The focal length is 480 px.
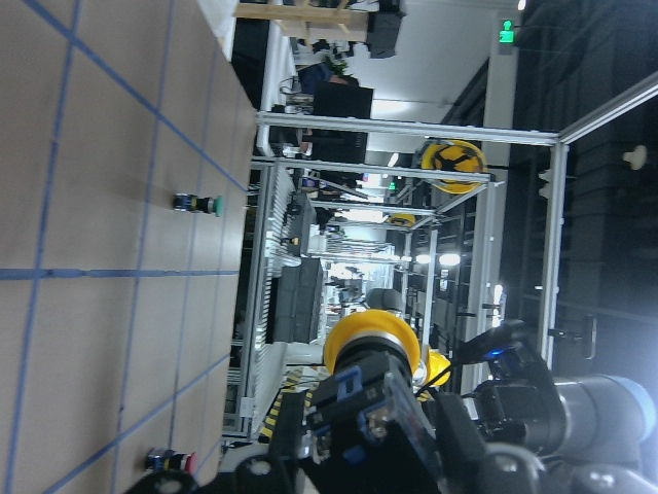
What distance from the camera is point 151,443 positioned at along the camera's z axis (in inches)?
32.46

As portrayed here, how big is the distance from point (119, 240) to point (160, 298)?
0.649 ft

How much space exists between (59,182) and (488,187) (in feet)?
5.717

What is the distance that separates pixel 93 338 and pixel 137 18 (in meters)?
0.421

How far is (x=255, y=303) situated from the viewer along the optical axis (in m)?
1.926

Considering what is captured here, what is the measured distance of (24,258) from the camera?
1.465 feet

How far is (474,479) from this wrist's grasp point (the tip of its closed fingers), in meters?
0.054

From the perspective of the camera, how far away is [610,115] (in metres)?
1.083

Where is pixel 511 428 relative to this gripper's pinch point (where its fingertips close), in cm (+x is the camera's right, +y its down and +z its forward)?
(12.9, 8.4, 21.6)

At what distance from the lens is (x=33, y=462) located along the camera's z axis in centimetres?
48.7

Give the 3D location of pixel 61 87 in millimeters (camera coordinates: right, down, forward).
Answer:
(-273, -163, 481)

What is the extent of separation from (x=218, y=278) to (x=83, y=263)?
25.11 inches

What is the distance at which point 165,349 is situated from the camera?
33.47 inches

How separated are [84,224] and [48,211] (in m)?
0.069

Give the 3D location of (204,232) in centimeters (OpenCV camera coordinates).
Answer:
(-27.6, -3.7, 103.1)

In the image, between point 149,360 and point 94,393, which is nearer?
point 94,393

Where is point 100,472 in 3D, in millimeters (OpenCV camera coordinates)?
(-311, 301, 639)

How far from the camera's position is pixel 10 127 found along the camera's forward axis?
411 millimetres

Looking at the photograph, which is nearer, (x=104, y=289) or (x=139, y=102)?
(x=104, y=289)

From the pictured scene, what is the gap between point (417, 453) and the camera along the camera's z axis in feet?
0.412

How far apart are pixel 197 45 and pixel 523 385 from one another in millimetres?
815

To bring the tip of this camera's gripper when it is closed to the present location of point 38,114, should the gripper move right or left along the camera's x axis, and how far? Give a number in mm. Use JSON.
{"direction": "left", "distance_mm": 288}

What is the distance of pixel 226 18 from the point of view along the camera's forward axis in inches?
41.05

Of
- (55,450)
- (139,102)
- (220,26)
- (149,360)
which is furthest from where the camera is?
(220,26)

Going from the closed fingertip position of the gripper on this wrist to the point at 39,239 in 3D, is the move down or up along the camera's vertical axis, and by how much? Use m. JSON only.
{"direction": "up", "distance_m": 0.067}

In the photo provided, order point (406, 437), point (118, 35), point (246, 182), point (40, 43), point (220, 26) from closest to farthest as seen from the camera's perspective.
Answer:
point (406, 437)
point (40, 43)
point (118, 35)
point (220, 26)
point (246, 182)

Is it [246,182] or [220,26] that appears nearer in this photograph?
[220,26]
